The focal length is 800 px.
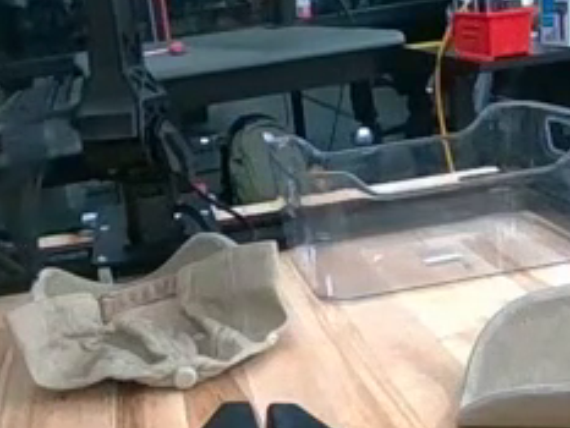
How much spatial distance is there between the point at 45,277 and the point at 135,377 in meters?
0.143

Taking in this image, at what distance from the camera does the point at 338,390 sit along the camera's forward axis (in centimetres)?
50.0

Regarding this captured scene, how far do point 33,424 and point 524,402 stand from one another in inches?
11.76

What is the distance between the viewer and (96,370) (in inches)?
21.32

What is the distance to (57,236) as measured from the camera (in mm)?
868

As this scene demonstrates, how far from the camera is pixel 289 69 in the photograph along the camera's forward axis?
123.9cm

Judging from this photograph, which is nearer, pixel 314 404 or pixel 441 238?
pixel 314 404

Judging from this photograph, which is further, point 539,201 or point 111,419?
point 539,201

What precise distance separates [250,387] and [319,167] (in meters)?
0.202

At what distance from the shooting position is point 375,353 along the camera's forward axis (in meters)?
0.546

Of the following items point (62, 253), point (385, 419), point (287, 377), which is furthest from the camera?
point (62, 253)

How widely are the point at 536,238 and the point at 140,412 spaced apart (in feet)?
1.112

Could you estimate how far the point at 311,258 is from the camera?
24.79 inches

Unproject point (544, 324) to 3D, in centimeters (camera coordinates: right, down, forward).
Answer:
(14.6, 6.4, 46.5)

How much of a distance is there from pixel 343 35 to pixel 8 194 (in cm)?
99.3

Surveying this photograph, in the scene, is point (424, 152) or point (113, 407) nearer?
point (113, 407)

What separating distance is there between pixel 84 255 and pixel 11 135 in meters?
0.308

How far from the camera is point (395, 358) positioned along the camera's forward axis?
0.539m

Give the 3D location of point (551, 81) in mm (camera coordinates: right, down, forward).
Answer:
(930, -456, 2989)

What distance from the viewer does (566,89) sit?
120.49 inches

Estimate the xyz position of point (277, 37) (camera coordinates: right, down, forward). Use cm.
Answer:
(-1.8, -31.9, 150.3)

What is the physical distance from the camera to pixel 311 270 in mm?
640

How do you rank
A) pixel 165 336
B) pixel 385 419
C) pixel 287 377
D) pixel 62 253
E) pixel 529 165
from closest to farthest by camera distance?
pixel 385 419 → pixel 287 377 → pixel 165 336 → pixel 529 165 → pixel 62 253
